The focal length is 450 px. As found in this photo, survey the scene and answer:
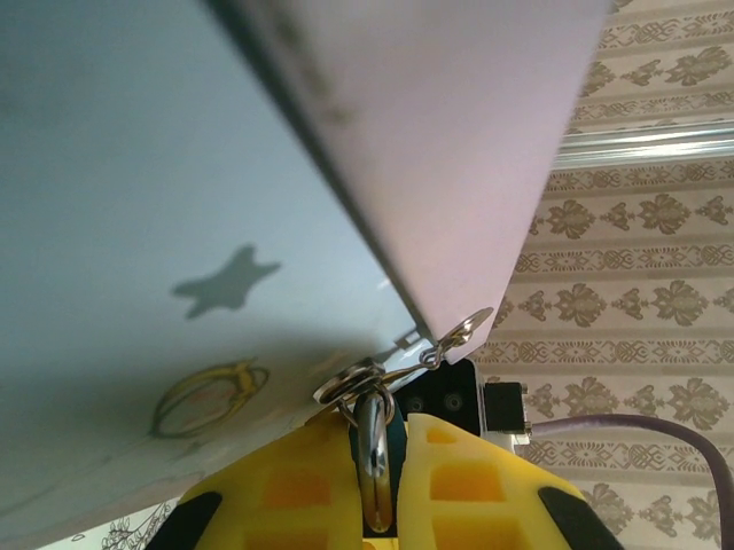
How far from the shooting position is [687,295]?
0.64 meters

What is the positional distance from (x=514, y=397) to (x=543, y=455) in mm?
490

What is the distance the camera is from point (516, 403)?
0.666 feet

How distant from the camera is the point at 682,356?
62.1 cm

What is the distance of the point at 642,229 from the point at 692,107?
18.7cm

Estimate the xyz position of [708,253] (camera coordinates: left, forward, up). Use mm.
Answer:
(-499, 654, 32)

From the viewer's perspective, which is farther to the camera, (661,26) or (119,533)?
(661,26)

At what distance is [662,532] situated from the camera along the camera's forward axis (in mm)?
566

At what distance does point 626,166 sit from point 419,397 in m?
0.69

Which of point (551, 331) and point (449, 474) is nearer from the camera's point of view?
point (449, 474)

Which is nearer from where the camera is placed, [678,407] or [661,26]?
[661,26]

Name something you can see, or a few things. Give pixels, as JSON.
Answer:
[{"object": "small ring", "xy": [356, 384]}]

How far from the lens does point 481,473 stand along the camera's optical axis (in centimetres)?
7.1

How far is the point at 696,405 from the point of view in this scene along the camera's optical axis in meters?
0.60

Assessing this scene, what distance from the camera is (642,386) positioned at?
0.62 m

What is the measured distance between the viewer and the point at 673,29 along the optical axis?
1.713ft

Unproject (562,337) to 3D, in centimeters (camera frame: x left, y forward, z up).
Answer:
(-28.5, 66.2, -9.2)

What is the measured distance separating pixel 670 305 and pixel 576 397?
7.61 inches
